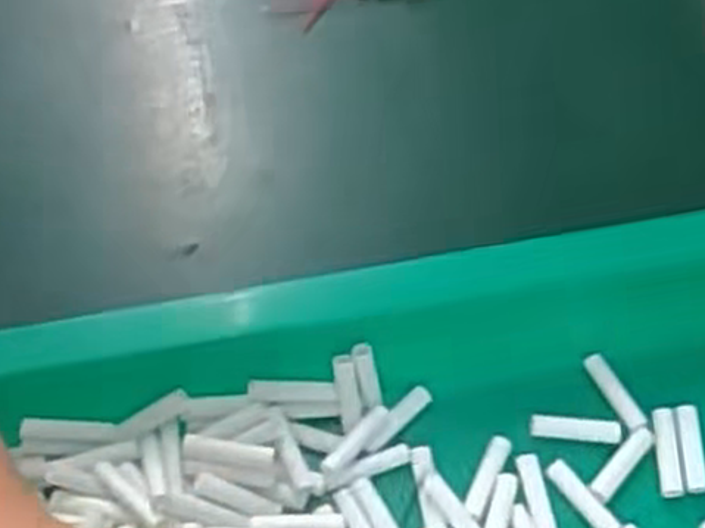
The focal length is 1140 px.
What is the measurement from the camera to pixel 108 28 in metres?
0.364

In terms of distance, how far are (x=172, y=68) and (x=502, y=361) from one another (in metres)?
0.142

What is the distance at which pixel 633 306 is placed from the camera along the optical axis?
30.1 cm

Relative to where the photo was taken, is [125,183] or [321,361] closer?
[321,361]

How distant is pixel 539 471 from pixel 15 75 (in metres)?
0.199

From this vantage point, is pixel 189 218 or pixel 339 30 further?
pixel 339 30

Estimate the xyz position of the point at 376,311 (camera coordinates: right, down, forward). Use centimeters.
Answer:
(0.6, 1.2, 28.4)

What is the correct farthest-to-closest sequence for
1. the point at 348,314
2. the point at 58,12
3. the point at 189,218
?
1. the point at 58,12
2. the point at 189,218
3. the point at 348,314

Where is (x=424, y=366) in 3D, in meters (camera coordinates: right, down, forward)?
(0.019, 0.027, 0.298)

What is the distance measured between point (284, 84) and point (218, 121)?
0.086 feet

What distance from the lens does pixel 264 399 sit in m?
0.289

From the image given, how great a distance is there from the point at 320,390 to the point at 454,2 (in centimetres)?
15.8

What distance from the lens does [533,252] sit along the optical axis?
29.4 cm

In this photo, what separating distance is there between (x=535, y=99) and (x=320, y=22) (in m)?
0.075

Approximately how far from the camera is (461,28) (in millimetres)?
382

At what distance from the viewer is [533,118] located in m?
0.370

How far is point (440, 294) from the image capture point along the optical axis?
287mm

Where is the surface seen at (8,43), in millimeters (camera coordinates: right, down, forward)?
(-110, -70, 359)

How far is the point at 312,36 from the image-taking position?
1.215 ft

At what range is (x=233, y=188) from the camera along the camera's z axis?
34.1 centimetres

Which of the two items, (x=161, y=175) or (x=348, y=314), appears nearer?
(x=348, y=314)

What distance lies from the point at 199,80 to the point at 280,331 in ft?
0.363

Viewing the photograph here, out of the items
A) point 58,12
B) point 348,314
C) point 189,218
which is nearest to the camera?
point 348,314
